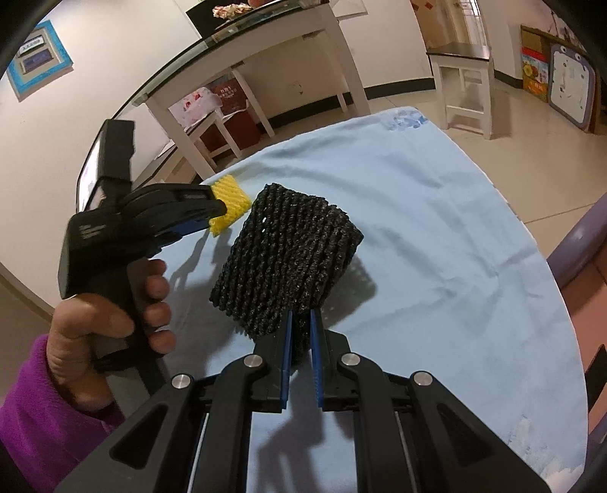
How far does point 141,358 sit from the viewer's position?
4.20 inches

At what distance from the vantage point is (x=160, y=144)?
1.229 metres

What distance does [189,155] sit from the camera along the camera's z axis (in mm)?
727

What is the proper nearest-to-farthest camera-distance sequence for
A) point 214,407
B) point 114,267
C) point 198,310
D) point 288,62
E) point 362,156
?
point 214,407, point 114,267, point 198,310, point 362,156, point 288,62

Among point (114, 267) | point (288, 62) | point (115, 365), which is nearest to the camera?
point (115, 365)

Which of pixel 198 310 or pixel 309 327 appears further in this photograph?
pixel 198 310

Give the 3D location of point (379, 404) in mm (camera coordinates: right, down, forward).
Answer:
(22, 42, 55)

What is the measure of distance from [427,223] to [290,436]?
16.0cm

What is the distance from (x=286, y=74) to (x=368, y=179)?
175.1 centimetres

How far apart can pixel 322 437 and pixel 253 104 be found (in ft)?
6.082

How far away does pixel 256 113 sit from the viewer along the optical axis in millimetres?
1492

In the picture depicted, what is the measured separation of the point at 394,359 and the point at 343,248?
0.213 ft

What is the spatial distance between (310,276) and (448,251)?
0.290ft

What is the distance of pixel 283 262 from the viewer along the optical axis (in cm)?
13.8

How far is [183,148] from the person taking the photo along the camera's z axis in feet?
2.290

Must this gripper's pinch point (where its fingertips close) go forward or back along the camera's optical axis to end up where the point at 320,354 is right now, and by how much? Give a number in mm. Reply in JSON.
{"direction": "back", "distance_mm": 47}

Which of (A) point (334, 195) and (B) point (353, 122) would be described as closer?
(A) point (334, 195)

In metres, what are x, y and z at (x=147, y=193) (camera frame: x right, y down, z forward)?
(-0.091, -0.037, 0.112)

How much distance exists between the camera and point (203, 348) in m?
0.165

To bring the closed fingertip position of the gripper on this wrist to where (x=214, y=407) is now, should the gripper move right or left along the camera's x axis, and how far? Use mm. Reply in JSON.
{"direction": "left", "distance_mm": 26}

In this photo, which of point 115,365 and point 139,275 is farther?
point 139,275

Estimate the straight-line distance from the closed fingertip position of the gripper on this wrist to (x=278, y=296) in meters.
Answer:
0.021

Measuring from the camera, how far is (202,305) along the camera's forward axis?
193 mm

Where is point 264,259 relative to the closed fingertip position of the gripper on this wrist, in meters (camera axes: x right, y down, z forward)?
(-0.024, -0.035, 0.015)

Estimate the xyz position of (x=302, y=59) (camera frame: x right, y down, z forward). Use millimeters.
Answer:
(6, -1445, 1250)

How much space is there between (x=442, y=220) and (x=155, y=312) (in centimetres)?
20.2

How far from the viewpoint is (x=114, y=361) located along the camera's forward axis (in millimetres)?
89
